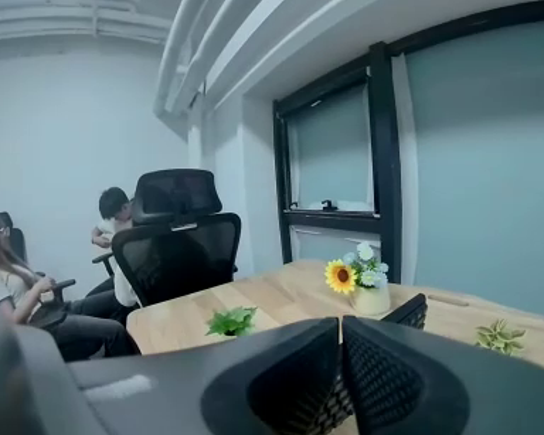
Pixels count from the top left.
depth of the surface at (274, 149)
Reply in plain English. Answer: It's about 159.1cm away.
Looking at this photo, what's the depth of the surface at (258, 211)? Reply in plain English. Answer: I'd say 157.2cm.
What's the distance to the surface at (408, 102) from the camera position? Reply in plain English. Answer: Somewhere near 76.2cm.
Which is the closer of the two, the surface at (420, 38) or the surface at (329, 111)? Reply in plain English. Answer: The surface at (420, 38).
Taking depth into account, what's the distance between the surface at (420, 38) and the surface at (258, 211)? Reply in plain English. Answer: ~140.3cm
